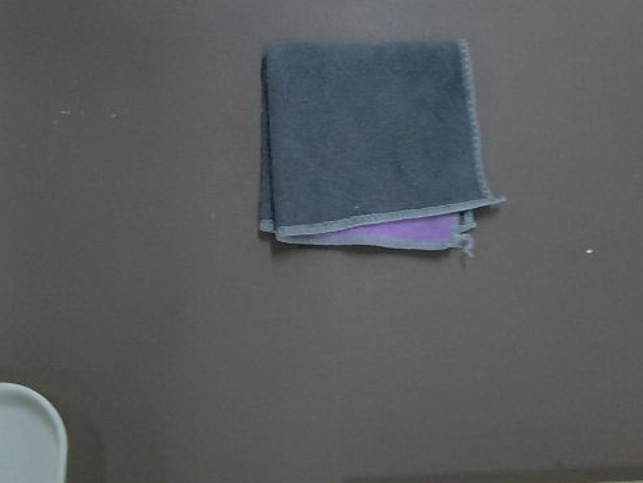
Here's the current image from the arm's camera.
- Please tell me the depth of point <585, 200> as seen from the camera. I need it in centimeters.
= 37.1
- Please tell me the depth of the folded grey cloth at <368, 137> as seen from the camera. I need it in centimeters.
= 35.6
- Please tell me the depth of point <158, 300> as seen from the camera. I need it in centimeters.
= 33.4
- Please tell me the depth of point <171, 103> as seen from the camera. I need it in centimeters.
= 36.4
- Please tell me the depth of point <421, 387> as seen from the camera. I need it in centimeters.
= 33.5
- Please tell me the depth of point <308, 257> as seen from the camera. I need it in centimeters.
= 34.8
